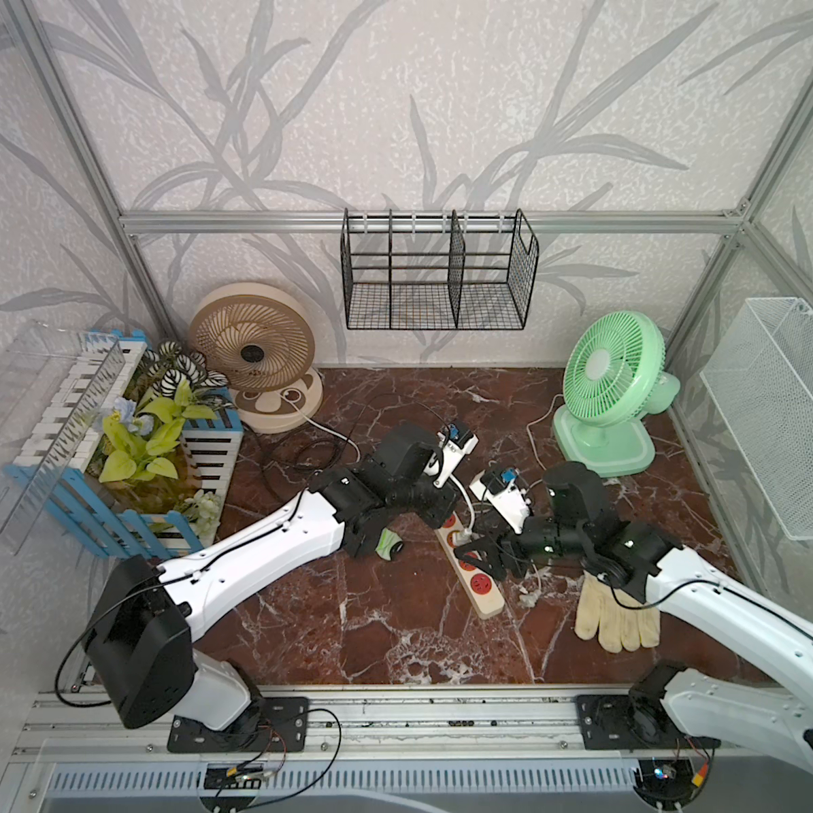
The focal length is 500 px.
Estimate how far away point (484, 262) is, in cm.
105.9
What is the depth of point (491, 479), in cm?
65.9
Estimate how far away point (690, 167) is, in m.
0.910
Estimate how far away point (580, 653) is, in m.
0.822
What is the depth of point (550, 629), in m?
0.843
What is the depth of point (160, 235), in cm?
99.9
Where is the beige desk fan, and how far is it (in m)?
(257, 340), 0.938 m
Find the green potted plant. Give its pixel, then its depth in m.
(139, 437), 0.814 m
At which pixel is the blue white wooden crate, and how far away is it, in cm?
(126, 456), 75.6 cm
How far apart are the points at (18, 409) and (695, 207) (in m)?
1.220
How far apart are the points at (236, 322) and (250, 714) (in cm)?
62.4
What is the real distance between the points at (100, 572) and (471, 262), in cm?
94.6
